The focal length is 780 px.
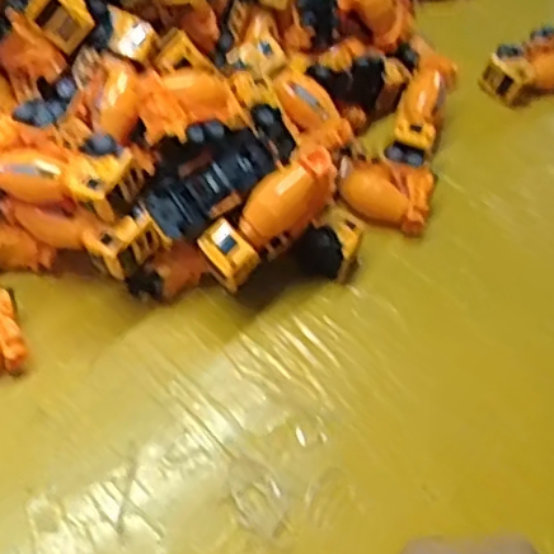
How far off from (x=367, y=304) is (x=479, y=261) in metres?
0.110

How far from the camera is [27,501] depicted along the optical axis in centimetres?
45.3

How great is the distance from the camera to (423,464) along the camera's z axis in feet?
1.688

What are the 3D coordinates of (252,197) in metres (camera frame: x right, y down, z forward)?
(-0.017, -0.054, 0.519)

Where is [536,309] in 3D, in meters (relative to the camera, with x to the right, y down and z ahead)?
(0.198, 0.022, 0.629)

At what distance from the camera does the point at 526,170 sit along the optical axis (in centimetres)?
68.3

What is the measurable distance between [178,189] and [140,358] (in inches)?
4.45

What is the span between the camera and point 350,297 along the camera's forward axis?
22.47 inches

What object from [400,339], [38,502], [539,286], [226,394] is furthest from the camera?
[539,286]

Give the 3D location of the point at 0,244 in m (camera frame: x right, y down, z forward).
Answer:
(-0.190, -0.023, 0.527)

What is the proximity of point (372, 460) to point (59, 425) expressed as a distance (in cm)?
19.3

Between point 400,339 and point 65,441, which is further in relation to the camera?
point 400,339

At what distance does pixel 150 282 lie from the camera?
0.532 metres

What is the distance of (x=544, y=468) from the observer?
52.9cm

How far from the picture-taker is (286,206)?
0.512 meters

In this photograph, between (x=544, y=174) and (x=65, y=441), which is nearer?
(x=65, y=441)

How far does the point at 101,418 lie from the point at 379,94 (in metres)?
0.369

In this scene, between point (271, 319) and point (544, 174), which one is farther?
point (544, 174)

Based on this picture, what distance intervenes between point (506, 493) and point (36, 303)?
326 millimetres

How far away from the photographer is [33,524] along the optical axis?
0.447 meters

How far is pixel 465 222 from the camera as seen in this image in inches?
24.88

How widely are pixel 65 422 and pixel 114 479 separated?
0.155 ft

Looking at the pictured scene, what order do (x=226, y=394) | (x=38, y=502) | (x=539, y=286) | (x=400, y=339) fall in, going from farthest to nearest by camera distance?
(x=539, y=286) > (x=400, y=339) > (x=226, y=394) > (x=38, y=502)
